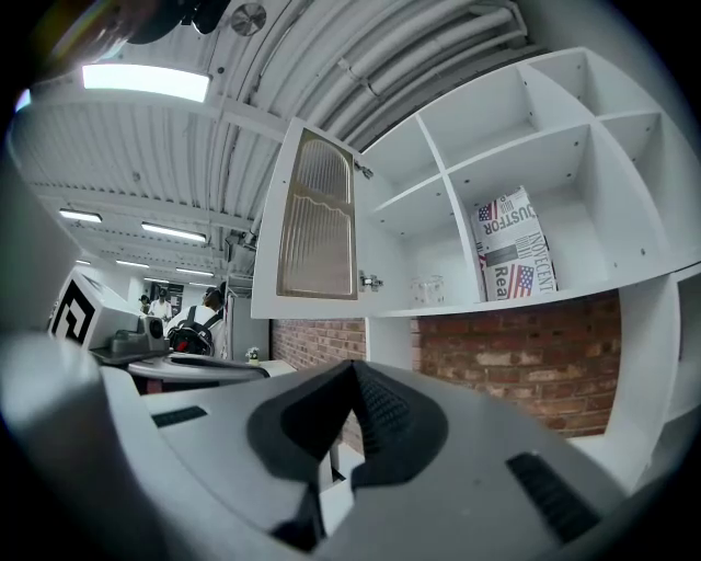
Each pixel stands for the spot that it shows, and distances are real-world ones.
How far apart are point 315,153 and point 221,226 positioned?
2.867 m

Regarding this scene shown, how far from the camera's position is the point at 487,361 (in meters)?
0.439

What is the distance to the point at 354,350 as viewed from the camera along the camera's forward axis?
0.950 meters

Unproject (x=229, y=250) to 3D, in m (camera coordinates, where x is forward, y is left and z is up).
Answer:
(2.886, 2.493, 0.579)

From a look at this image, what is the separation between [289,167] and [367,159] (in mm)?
393

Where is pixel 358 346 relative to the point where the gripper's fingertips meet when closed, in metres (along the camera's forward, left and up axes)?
(0.819, -0.044, -0.344)

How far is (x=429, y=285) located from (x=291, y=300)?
48.5cm

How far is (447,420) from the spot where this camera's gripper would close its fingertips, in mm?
76

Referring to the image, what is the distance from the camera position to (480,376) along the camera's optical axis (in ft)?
1.467

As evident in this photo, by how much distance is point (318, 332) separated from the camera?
4.174ft

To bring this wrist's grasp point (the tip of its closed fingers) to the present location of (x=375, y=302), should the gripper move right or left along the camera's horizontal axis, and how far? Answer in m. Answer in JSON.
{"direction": "right", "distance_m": 0.075}

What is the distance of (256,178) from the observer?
1.764 meters

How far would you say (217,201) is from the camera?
1.977 metres

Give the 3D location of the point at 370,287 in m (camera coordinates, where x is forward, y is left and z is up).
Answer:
(0.488, -0.055, -0.026)

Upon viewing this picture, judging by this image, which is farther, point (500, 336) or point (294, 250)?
point (500, 336)

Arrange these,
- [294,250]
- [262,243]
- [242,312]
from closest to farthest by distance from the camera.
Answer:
[262,243] → [294,250] → [242,312]

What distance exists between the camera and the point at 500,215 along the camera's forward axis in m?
0.318

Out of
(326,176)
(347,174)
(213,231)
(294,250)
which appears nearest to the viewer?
(294,250)

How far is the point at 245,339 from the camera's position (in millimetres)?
1881

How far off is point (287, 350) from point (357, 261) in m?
1.688

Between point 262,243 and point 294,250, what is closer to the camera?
point 262,243

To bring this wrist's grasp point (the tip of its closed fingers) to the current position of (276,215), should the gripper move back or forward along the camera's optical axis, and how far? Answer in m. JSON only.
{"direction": "forward", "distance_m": 0.234}

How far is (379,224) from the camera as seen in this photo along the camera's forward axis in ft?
1.867

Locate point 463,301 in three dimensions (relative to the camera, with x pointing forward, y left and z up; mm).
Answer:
(485, -369, -76)

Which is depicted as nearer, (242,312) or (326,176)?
(326,176)

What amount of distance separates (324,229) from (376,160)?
46.0cm

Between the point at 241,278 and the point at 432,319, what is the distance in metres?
3.073
